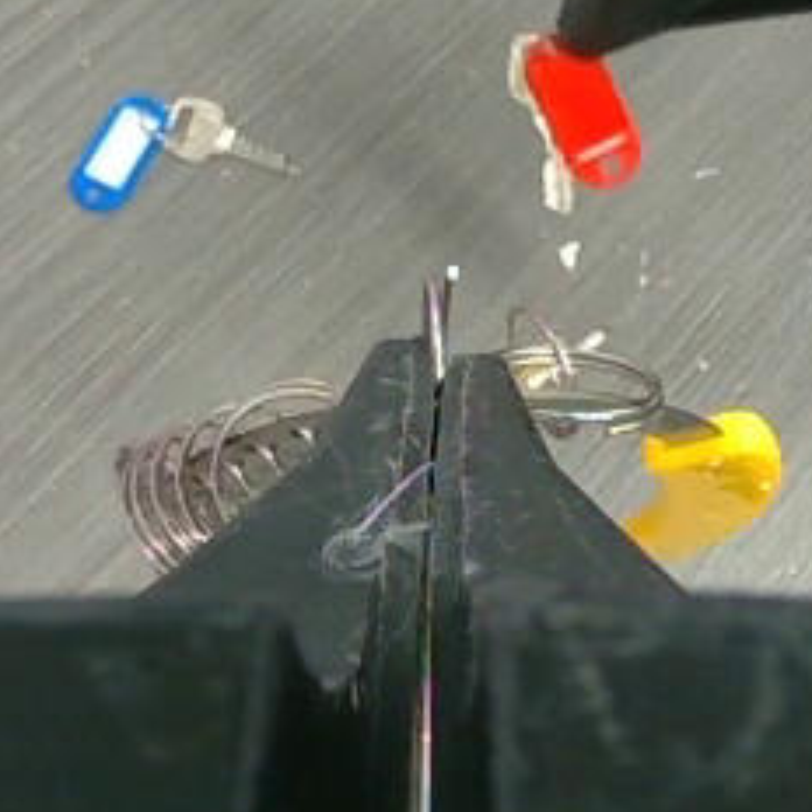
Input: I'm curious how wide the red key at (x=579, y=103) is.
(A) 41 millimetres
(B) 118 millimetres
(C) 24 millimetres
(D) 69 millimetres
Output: (C) 24 millimetres
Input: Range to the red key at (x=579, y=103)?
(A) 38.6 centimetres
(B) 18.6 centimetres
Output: (A) 38.6 centimetres
